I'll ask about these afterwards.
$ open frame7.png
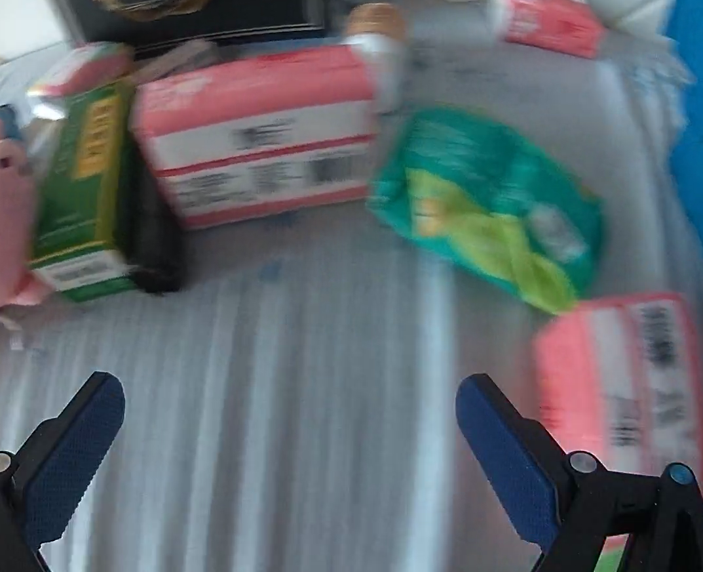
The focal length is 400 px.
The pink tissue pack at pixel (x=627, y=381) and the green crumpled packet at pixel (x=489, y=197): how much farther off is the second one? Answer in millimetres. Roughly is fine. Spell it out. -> sixty millimetres
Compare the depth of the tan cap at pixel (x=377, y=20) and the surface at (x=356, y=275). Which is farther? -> the tan cap at pixel (x=377, y=20)
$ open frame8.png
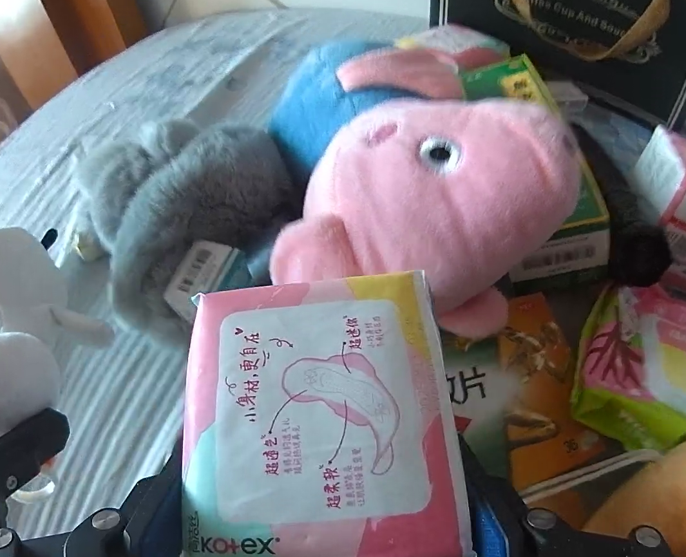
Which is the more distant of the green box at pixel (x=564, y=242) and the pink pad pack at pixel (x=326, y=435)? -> the green box
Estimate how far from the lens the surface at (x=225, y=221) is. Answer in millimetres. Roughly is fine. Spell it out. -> one hundred eighty-five millimetres
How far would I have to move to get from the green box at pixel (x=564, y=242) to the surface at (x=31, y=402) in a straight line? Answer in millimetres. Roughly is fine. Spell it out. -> two hundred nineteen millimetres
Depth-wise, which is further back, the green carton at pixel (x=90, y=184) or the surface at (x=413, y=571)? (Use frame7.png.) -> the green carton at pixel (x=90, y=184)
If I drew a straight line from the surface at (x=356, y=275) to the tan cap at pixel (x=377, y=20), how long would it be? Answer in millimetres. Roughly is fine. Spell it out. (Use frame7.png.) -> two hundred five millimetres
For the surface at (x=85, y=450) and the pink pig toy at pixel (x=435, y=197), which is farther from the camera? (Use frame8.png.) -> the surface at (x=85, y=450)
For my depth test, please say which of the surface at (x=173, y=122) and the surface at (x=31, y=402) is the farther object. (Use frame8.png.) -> the surface at (x=173, y=122)
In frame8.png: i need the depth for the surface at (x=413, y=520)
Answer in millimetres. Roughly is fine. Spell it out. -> seventy-two millimetres
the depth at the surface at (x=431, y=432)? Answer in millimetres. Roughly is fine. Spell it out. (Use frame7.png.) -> one hundred eighty-three millimetres
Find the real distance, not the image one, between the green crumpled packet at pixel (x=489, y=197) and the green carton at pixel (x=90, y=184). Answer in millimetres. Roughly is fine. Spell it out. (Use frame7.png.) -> two hundred twenty-one millimetres
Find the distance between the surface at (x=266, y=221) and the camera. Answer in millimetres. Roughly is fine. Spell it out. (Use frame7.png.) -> two hundred thirty-four millimetres
